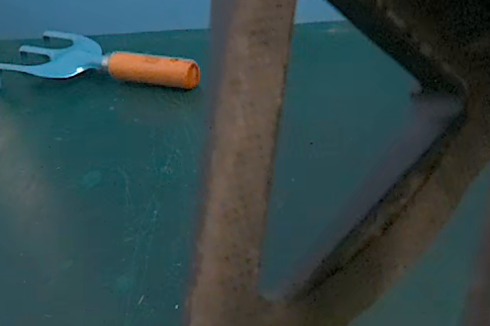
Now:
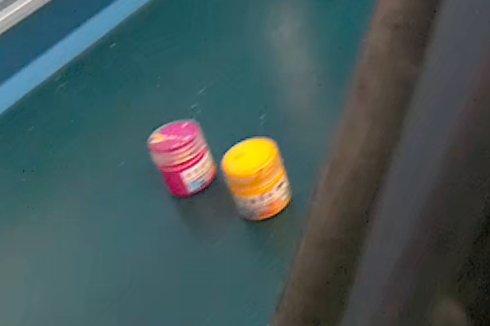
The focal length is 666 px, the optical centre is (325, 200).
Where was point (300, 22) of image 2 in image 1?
[4, 143]
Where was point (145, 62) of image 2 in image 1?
out of view
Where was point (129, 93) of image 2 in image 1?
out of view
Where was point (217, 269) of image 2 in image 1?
out of view
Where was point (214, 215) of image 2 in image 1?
out of view
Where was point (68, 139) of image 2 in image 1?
out of view
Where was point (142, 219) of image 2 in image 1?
out of view
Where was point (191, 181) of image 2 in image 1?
out of view
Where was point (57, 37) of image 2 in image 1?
out of view
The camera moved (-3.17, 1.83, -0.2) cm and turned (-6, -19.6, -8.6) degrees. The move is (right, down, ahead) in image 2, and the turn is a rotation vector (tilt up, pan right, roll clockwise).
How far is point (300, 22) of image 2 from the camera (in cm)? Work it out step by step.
Match in image 1: (4, 143)
Lens distortion: small, but non-square pixels can throw off triangulation
Estimated depth ≈ 54.6 cm
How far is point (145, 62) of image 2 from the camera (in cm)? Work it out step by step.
Match in image 1: out of view, so can't triangulate
Estimated depth ≈ 55.5 cm
